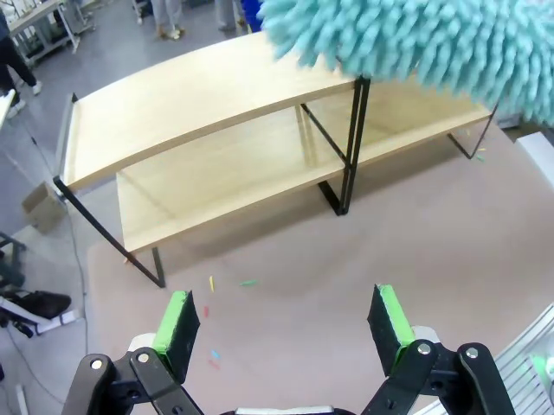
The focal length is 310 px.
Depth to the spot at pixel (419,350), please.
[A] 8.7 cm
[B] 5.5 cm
[A]
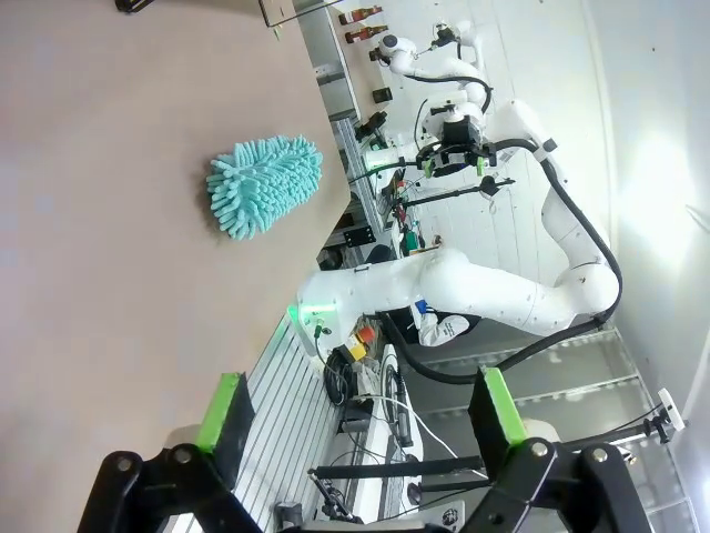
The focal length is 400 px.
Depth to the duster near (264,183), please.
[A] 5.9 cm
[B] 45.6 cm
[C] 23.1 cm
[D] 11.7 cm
[B]
